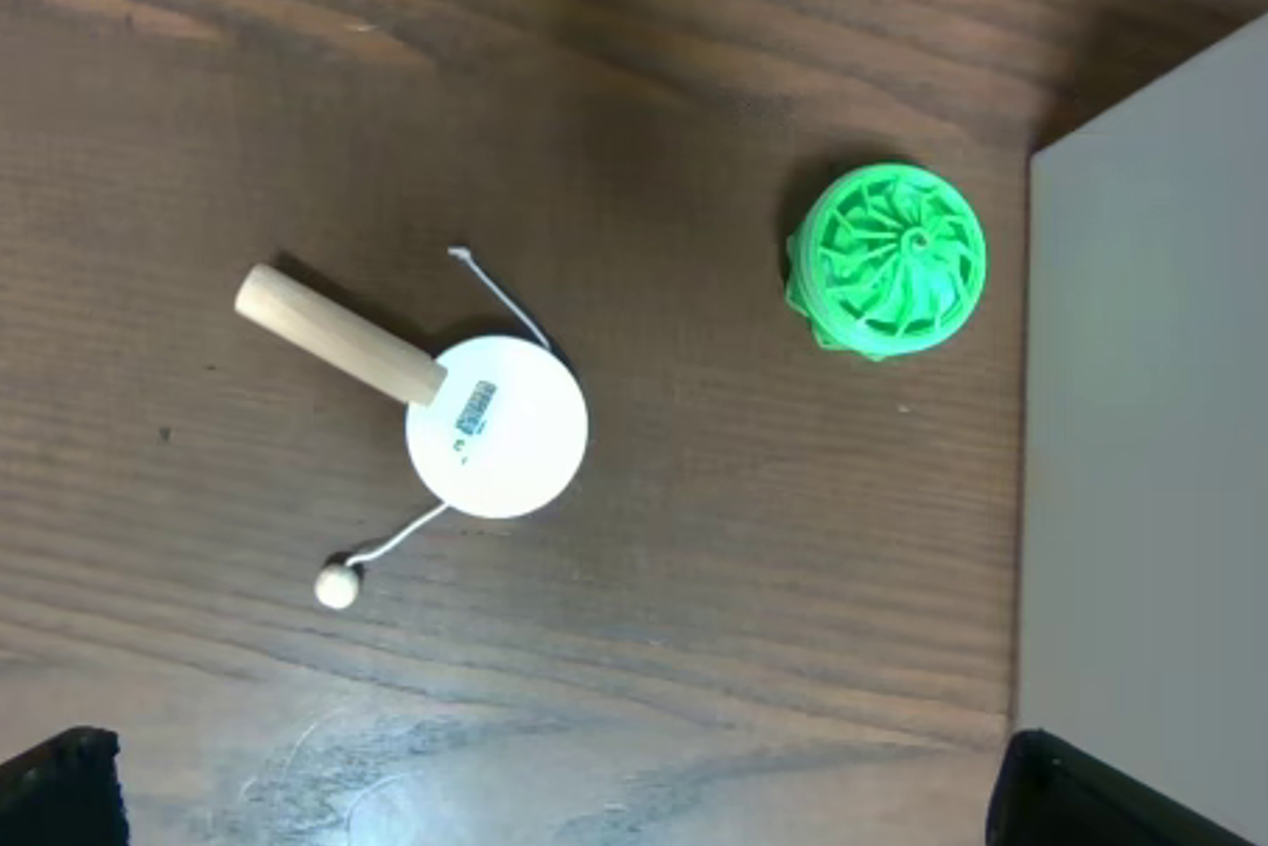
In the real world, how wide is the green spoked wheel toy at (888, 242)?

about 5.2 centimeters

What's the depth of the green spoked wheel toy at (888, 242) in this frame?

about 24.2 centimeters

